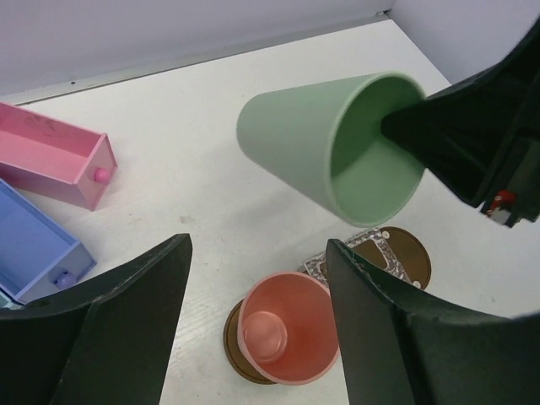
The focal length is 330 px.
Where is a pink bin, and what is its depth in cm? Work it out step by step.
Pixel: (56, 159)
Endpoints: (40, 194), (62, 123)
Size in pixels = √((62 − 40)² + (194 − 123)²) = 74 px
Actual size ≈ 9.2 cm
Distance from the camera = focal length × actual size / size in pixels = 330 × 9.2 / 74 = 41.0 cm
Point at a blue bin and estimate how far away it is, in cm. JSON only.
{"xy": [38, 278], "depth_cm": 31.6}
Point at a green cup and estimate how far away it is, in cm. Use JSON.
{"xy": [314, 134], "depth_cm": 17.3}
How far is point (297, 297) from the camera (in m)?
0.323
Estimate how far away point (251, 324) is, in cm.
38.4
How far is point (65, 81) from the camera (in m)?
0.518
